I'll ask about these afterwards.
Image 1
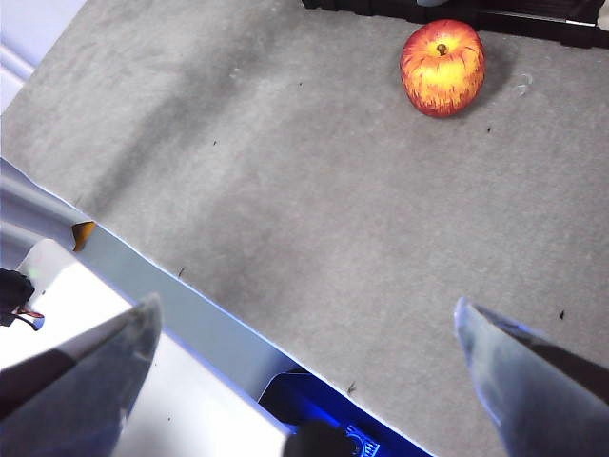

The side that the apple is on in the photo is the right.
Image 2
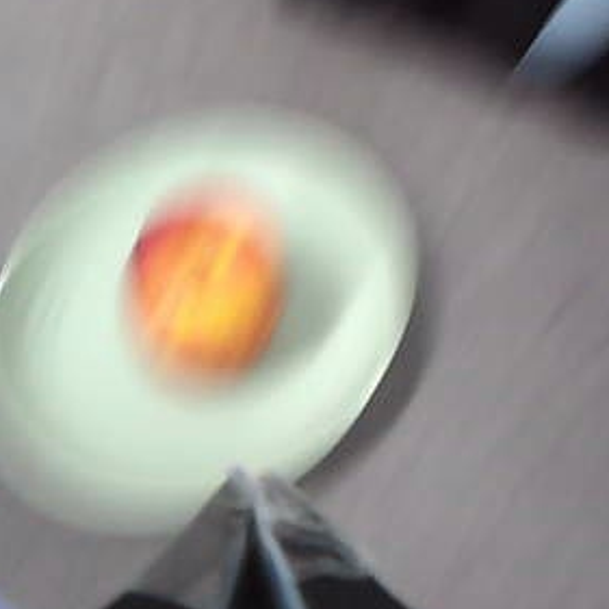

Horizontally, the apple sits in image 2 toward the left.
